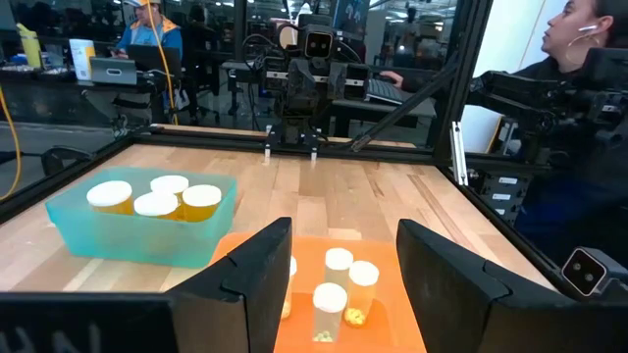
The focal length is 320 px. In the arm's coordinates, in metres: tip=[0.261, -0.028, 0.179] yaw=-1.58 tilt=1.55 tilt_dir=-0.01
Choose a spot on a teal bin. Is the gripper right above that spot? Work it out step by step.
Teal bin: at (119, 236)
Going straight down, the gripper lands: below the picture
Offset right in the picture ~ -0.216 m
Offset up in the picture ~ 0.209 m
Picture right, in the arm's axes = (cos(yaw), sin(yaw)) = (cos(-1.58), sin(-1.58)) = (-0.009, -1.000)
Picture up, in the arm's axes = (-sin(yaw), cos(yaw)) = (1.000, -0.009)
Move = offset right * picture right + offset up * picture up = -0.216 * (-0.009, -1.000) + 0.209 * (1.000, -0.009) = (0.211, 0.214) m
Target = tip + move = (0.261, -0.028) + (0.211, 0.214) = (0.472, 0.186) m
Length of the move = sqrt(0.211**2 + 0.214**2) = 0.301 m
Lined up (within 0.02 m)? 0.301 >= 0.02, so no
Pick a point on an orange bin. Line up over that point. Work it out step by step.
Orange bin: at (389, 333)
Going straight down, the gripper lands: below the picture
Offset right in the picture ~ 0.083 m
Offset up in the picture ~ 0.141 m
Picture right, in the arm's axes = (cos(yaw), sin(yaw)) = (cos(-1.58), sin(-1.58)) = (-0.009, -1.000)
Picture up, in the arm's axes = (-sin(yaw), cos(yaw)) = (1.000, -0.009)
Move = offset right * picture right + offset up * picture up = 0.083 * (-0.009, -1.000) + 0.141 * (1.000, -0.009) = (0.140, -0.084) m
Target = tip + move = (0.261, -0.028) + (0.140, -0.084) = (0.401, -0.112) m
Length of the move = sqrt(0.140**2 + (-0.084)**2) = 0.163 m
Lined up before the move (within 0.02 m)? 0.163 >= 0.02, so no
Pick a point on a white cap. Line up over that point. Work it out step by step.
White cap: at (110, 192)
Going straight down, the gripper lands: below the picture
Offset right in the picture ~ -0.243 m
Offset up in the picture ~ 0.246 m
Picture right, in the arm's axes = (cos(yaw), sin(yaw)) = (cos(-1.58), sin(-1.58)) = (-0.009, -1.000)
Picture up, in the arm's axes = (-sin(yaw), cos(yaw)) = (1.000, -0.009)
Move = offset right * picture right + offset up * picture up = -0.243 * (-0.009, -1.000) + 0.246 * (1.000, -0.009) = (0.248, 0.241) m
Target = tip + move = (0.261, -0.028) + (0.248, 0.241) = (0.509, 0.213) m
Length of the move = sqrt(0.248**2 + 0.241**2) = 0.346 m
Lined up before the move (within 0.02 m)? 0.346 >= 0.02, so no
